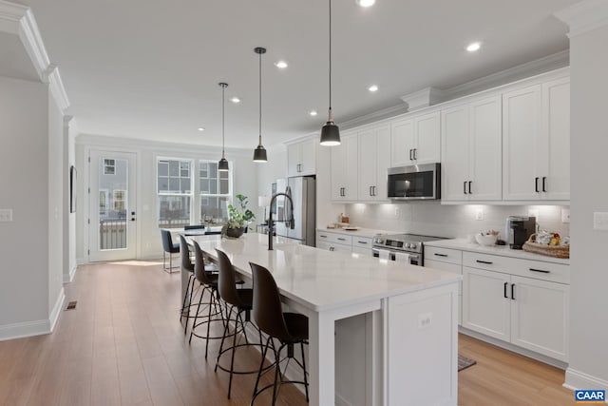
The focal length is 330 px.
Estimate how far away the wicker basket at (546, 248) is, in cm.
274.6
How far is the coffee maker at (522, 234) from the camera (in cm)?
313.5
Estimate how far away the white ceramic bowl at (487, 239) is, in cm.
336.7
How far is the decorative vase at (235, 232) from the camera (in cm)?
389.5
